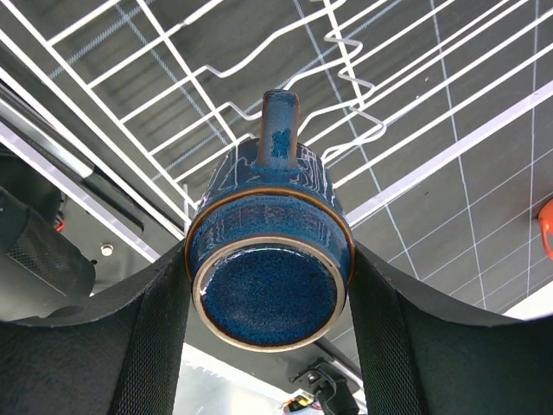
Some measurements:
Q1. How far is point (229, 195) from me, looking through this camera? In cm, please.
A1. ~11.7 centimeters

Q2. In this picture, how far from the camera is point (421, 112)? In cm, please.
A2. ~35.8 centimeters

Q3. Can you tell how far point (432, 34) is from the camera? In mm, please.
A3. ~311 millimeters

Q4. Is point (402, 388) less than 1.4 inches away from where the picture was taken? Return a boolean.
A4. false

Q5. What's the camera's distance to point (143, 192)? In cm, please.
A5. ~29.8 centimeters

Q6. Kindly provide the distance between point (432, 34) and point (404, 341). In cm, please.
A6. ~32.2 centimeters

